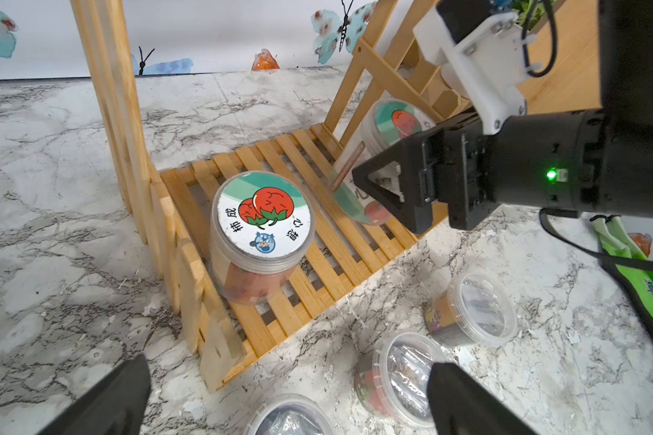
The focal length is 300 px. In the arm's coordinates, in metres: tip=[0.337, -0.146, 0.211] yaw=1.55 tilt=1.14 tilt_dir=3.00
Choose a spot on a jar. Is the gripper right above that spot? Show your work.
Jar: at (263, 225)
Going straight down, the gripper lands at: (224, 422)
Error right in the image ~ 0.005 m
Error up in the image ~ 0.110 m
Image right, in the arm's axes = (cos(yaw), sin(yaw)) = (cos(1.55), sin(1.55)) = (0.021, 1.000)
Image up, in the arm's axes = (-sin(yaw), cos(yaw)) = (-1.000, 0.021)
Move = error right * image right + error up * image up = 0.005 * (0.021, 1.000) + 0.110 * (-1.000, 0.021) = (-0.110, 0.007) m
Target = tip + move = (0.337, -0.146) + (-0.110, 0.007) = (0.227, -0.139) m
Length of the move = sqrt((-0.110)**2 + 0.007**2) = 0.110 m
Lined up (within 0.02 m)? 0.110 >= 0.02, so no
